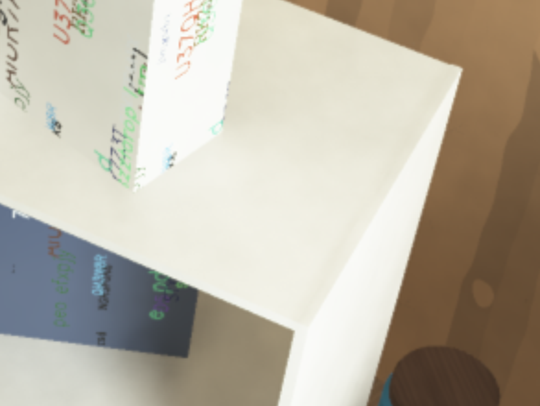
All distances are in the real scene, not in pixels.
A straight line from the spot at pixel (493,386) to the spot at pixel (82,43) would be 0.54 m long.
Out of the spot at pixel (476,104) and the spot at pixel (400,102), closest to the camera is the spot at pixel (400,102).
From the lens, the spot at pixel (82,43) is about 0.87 m away.
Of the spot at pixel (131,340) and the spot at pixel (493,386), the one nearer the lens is the spot at pixel (131,340).
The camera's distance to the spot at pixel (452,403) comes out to 1.28 m.
